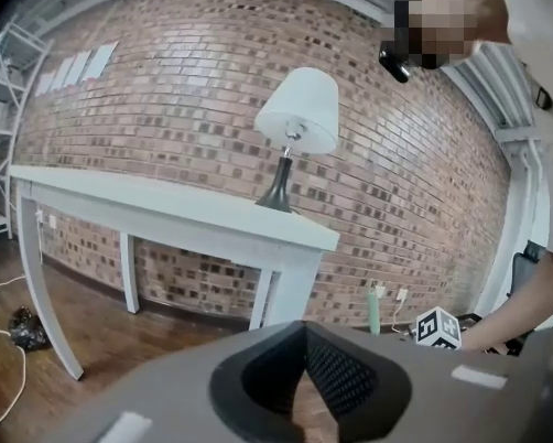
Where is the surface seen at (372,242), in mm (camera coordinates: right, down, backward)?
(573, 122, -881)

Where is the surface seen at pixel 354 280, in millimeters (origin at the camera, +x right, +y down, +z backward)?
(470, 360, -901)

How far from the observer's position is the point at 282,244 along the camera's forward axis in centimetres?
21.8

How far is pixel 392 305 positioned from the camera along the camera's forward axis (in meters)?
0.962

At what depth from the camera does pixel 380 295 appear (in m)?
0.938

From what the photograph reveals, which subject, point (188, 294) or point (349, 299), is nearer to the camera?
point (188, 294)

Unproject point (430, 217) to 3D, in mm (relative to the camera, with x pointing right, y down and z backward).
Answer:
(1092, -56, -897)

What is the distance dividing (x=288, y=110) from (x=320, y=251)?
0.285 m

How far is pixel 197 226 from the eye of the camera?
212 mm

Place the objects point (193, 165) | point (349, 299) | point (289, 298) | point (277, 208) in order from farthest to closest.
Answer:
point (349, 299) > point (193, 165) > point (277, 208) > point (289, 298)

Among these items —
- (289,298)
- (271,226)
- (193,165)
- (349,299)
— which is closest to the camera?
(271,226)

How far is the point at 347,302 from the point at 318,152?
36.14 inches

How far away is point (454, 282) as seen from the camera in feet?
3.368

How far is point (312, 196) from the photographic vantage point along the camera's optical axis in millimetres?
822

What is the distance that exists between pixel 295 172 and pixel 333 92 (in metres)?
0.464

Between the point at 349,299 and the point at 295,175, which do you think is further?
the point at 349,299

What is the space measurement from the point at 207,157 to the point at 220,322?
2.912 feet

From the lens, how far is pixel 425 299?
100.0cm

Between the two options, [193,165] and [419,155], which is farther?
[419,155]

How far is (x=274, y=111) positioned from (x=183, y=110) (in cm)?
69.7

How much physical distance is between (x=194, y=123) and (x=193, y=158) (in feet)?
0.562

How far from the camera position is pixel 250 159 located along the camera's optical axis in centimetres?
78.0

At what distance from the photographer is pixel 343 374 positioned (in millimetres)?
55
